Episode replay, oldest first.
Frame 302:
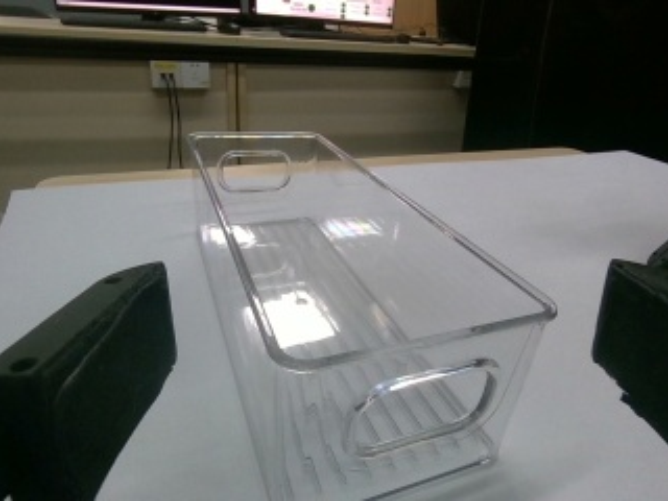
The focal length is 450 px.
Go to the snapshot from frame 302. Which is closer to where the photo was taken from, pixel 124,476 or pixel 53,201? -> Pixel 124,476, I think.
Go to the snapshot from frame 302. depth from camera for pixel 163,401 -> Approximately 8.2 inches.
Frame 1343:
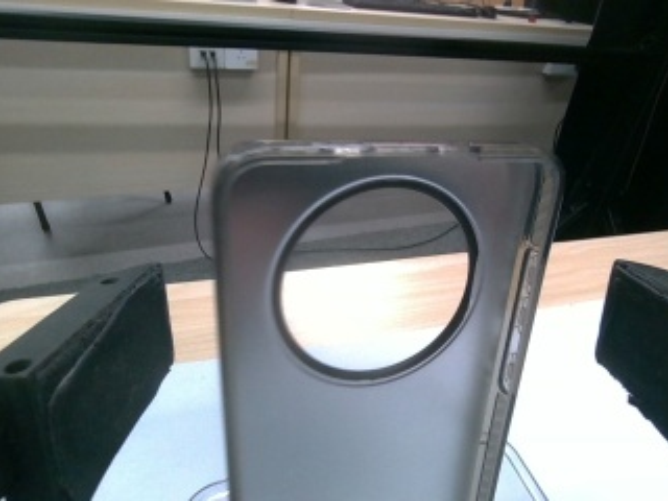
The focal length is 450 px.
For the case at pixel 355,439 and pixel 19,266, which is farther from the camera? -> The more distant is pixel 19,266.
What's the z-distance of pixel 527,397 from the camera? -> 9.8 inches.
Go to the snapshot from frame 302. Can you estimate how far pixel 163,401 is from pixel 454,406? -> Looks like 5.2 inches.
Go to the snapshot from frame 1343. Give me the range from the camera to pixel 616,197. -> 56.7 inches from the camera.
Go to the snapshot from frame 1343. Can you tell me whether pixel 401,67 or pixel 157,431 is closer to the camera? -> Pixel 157,431 is nearer.
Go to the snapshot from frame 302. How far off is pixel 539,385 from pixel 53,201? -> roughly 15.8 inches
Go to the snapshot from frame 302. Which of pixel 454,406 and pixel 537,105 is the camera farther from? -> Pixel 537,105 is farther.
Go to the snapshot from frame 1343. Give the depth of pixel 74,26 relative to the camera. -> 28.2 inches.
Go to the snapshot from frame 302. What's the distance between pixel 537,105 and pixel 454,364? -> The distance is about 63.8 inches.
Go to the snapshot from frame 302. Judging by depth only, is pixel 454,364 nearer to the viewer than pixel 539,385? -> yep
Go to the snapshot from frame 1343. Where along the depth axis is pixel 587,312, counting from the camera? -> 12.6 inches, roughly.
